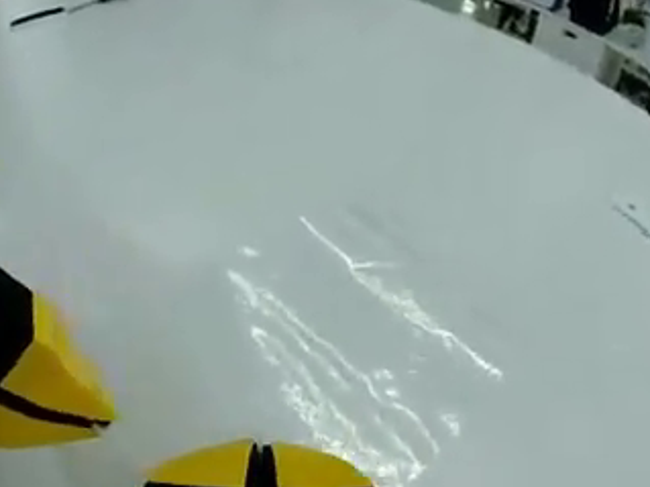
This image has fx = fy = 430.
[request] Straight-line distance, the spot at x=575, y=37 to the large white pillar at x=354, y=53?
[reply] This image doesn't seem to have a large white pillar in it.
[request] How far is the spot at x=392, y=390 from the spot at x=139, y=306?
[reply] 142 mm
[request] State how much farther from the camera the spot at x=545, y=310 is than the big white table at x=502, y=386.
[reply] 46 mm
